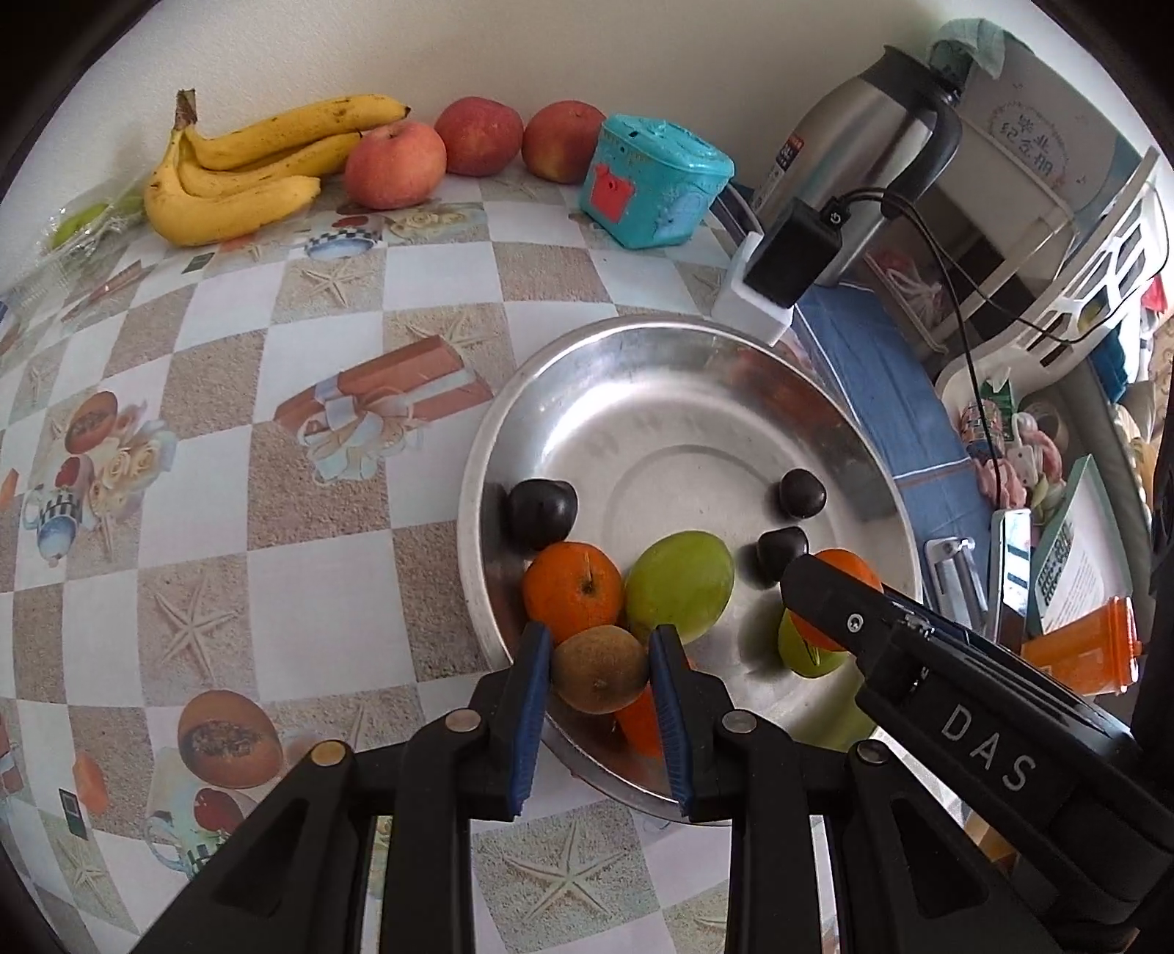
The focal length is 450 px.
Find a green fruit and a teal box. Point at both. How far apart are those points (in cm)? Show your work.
Green fruit: at (679, 586), depth ≈ 15.7 cm
Teal box: at (654, 179), depth ≈ 22.5 cm
Offset across the image ≈ 23.8 cm
Depth offset = 22.5 - 15.7 = 6.8 cm
Total distance = sqrt(offset across the image^2 + depth offset^2) = sqrt(23.8^2 + 6.8^2) = 24.8 cm
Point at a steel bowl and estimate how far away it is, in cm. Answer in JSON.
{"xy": [682, 333], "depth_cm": 21.5}
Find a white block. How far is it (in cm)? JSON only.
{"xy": [742, 301], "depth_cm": 25.6}
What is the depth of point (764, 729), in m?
0.072
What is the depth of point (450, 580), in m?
0.168
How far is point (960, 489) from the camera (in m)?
0.312
